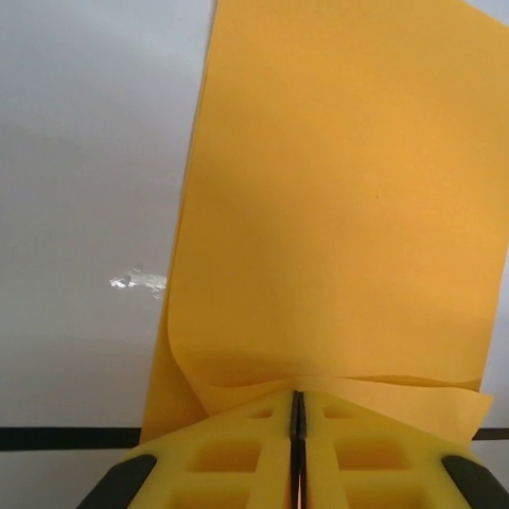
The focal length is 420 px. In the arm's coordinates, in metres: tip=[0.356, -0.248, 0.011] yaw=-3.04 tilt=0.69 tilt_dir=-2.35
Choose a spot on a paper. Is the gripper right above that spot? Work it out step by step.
Paper: pixel (362, 142)
Spot straight below the gripper: (293, 405)
Error right in the image ≈ 0.018 m
Error up in the image ≈ 0.061 m
Image right, in the arm's axes = (cos(yaw), sin(yaw)) = (cos(-3.04), sin(-3.04)) = (-0.995, -0.101)
Image up, in the arm's axes = (-sin(yaw), cos(yaw)) = (0.101, -0.995)
Move = error right · image right + error up · image up = 0.018 · (-0.995, -0.101) + 0.061 · (0.101, -0.995) = (-0.012, -0.063) m
Goal = tip + move = (0.356, -0.248) + (-0.012, -0.063) = (0.344, -0.311) m
Length of the move = √((-0.012)² + (-0.063)²) = 0.064 m
Lined up (within 0.02 m)? 0.064 ≥ 0.02, so no
